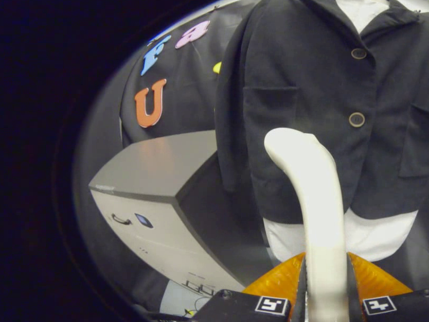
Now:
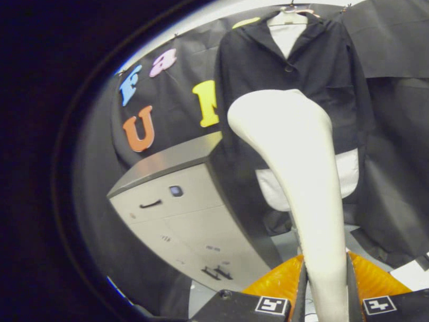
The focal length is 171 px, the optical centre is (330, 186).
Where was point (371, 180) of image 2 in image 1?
hidden
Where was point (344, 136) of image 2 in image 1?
[412, 191]
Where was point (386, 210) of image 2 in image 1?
[404, 254]
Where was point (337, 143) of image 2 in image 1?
[399, 198]
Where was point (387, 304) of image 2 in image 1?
on the gripper
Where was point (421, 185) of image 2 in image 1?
out of view
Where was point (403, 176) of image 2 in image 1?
out of view
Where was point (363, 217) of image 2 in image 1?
hidden
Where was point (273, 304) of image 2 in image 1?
on the gripper
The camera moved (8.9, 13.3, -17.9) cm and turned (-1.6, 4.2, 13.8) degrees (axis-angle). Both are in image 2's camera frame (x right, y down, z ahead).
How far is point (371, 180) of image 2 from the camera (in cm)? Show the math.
Same point in image 1: hidden, so can't triangulate
Depth by eye: about 106.7 cm
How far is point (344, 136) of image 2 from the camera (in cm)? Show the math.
Same point in image 1: (412, 191)
Lens distortion: too large to triangulate
Depth by eye: about 48.5 cm
